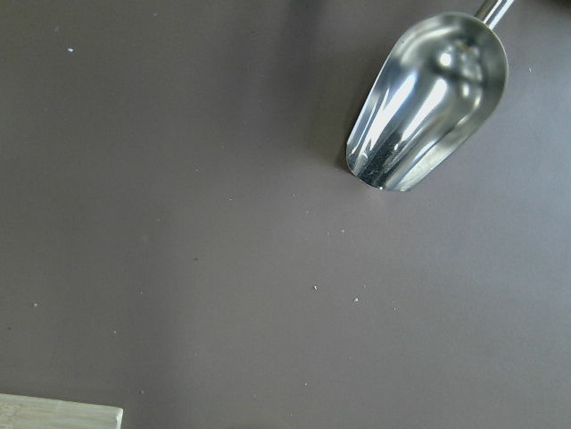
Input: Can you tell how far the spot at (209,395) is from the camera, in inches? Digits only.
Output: 14.1
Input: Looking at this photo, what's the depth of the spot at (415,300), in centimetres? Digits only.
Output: 37.9
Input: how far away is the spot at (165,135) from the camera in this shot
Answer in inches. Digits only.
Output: 13.2
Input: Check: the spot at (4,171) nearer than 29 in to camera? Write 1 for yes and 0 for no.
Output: 1
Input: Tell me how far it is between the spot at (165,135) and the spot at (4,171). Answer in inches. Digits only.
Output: 5.0
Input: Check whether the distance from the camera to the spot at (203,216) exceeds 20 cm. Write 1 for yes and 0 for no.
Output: 1
